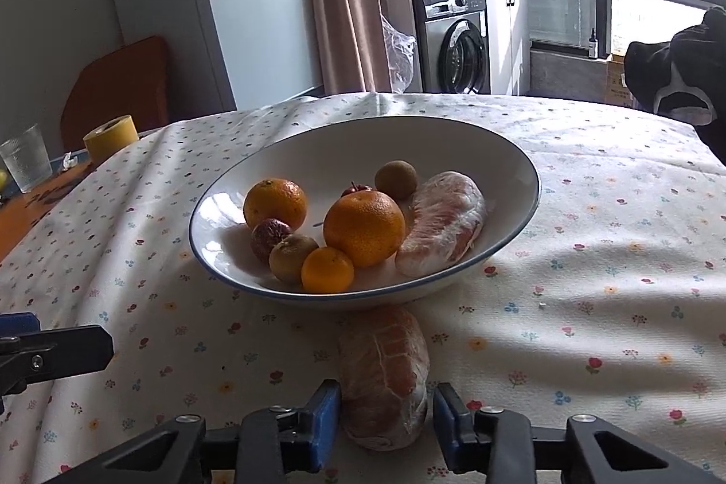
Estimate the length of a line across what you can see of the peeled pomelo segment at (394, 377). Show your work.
Physical size ~ 2.9 cm
Opposite edges: (340, 382), (428, 375)
Apparent size = sqrt((428 - 340)**2 + (382 - 375)**2) = 88 px
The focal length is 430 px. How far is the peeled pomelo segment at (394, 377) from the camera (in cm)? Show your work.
Depth = focal length * physical size / apparent size = 430 * 2.9 / 88 = 14.2 cm
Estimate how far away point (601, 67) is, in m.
2.105
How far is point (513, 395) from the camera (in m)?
0.170
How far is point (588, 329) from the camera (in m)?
0.189
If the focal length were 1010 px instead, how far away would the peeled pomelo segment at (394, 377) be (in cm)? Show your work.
Depth = focal length * physical size / apparent size = 1010 * 2.9 / 88 = 33.3 cm
